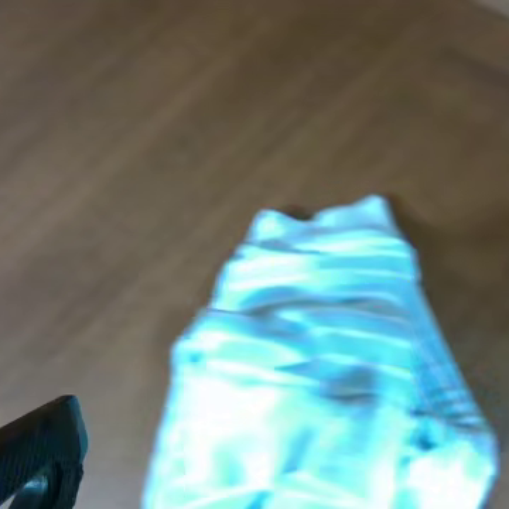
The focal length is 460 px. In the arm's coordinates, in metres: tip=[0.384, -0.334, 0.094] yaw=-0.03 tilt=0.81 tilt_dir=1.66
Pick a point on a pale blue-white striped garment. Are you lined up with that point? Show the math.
Pale blue-white striped garment: at (324, 417)
Going straight down, the gripper lands at: (335, 424)
Gap right in the picture ≈ -0.004 m
Gap up in the picture ≈ 0.002 m
Picture right, in the arm's axes = (cos(yaw), sin(yaw)) = (cos(-0.03), sin(-0.03)) = (1.000, -0.030)
Picture up, in the arm's axes = (-sin(yaw), cos(yaw)) = (0.030, 1.000)
Move = gap right × picture right + gap up × picture up = -0.004 × (1.000, -0.030) + 0.002 × (0.030, 1.000) = (-0.004, 0.002) m
New position = tip + move = (0.384, -0.334) + (-0.004, 0.002) = (0.380, -0.332) m
Length of the move = √((-0.004)² + 0.002²) = 0.004 m
Lined up (within 0.02 m)? 0.004 < 0.02, so yes
